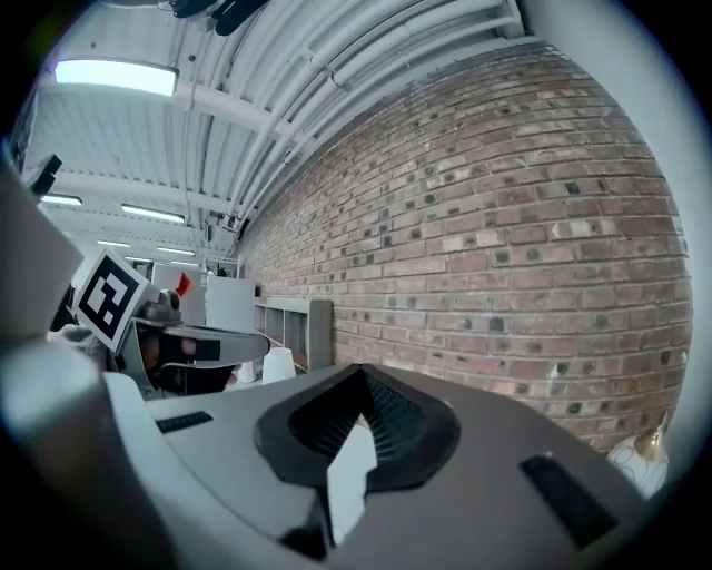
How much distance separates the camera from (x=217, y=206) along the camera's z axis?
2.09m

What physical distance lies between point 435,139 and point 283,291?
1.33m

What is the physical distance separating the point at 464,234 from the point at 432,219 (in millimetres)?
120

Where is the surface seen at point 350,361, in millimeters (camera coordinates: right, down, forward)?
(-46, 337, 713)

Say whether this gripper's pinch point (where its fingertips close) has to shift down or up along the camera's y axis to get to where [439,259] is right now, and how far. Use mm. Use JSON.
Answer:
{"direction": "up", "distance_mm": 133}

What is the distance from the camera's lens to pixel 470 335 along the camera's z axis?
41.7 cm

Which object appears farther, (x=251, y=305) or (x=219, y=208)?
(x=219, y=208)

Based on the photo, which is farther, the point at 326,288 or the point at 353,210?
the point at 326,288

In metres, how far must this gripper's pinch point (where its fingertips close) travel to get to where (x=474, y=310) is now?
0.45

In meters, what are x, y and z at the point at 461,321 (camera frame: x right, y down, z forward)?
(0.287, 0.102, 0.439)

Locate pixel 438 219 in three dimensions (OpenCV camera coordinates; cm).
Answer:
(25.3, -21.5, 50.2)

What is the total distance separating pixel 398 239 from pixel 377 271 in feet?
0.47

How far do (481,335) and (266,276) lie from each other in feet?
5.81

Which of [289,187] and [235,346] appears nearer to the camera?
[235,346]

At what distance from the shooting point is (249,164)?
1.15 metres

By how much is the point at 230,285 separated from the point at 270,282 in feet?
1.46

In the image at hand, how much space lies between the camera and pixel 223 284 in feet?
4.48

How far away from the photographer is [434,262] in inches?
19.91

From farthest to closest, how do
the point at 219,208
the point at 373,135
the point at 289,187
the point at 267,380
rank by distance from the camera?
the point at 219,208 > the point at 289,187 > the point at 373,135 > the point at 267,380

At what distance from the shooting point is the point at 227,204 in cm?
219.6

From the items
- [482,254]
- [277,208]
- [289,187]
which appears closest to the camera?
[482,254]

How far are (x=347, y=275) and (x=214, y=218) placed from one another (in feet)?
11.24

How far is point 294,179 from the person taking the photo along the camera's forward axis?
138.9cm

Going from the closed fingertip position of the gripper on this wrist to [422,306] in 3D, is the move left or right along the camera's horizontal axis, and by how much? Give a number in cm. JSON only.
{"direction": "right", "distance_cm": 20.3}

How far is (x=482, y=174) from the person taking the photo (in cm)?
40.5

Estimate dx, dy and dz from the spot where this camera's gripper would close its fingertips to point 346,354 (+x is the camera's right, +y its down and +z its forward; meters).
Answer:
(-0.060, 0.261, 0.627)

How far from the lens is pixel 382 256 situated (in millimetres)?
645
